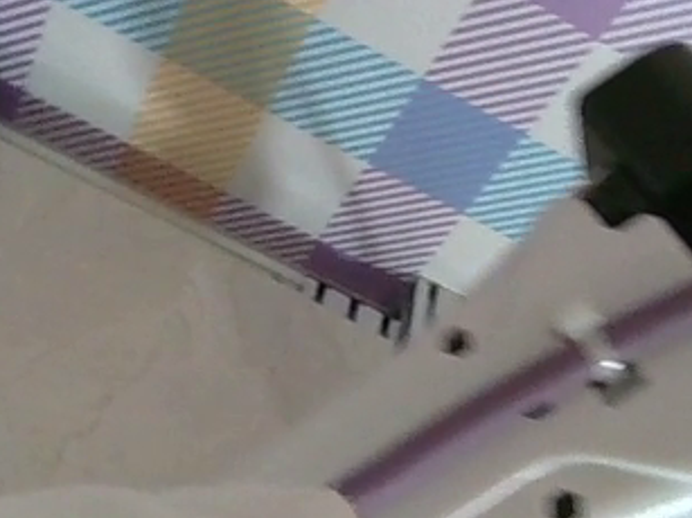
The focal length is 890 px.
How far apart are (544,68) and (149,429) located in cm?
35.8

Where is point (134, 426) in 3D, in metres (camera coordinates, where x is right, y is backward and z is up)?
(-0.126, -0.531, -0.100)

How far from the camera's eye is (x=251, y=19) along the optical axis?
630mm

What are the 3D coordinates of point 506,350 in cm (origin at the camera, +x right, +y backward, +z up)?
(3.0, -16.4, -1.7)

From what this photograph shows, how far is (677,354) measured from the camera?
15.4cm

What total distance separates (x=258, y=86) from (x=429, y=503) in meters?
0.539

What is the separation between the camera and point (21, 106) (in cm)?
70.3

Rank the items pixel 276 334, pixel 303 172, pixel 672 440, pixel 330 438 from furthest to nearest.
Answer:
pixel 303 172, pixel 276 334, pixel 330 438, pixel 672 440

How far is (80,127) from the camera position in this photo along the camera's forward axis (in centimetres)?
71.3

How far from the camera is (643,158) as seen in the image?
16.3 cm

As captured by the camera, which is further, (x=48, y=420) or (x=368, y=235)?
(x=368, y=235)

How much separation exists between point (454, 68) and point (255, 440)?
11.48 inches

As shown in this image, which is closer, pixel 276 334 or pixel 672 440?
pixel 672 440

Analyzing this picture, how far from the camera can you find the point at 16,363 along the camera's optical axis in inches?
20.57

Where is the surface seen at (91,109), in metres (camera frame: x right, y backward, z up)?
(-0.200, -0.701, 0.118)

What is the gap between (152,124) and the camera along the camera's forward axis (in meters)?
0.700

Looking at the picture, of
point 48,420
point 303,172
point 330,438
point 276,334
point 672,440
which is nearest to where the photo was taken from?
point 672,440

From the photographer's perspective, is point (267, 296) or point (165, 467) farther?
point (267, 296)

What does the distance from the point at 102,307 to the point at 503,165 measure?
1.018 ft

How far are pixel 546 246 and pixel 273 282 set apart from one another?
0.509 m

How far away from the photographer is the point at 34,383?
519 mm

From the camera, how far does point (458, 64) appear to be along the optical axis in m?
0.626

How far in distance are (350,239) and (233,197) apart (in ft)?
0.337
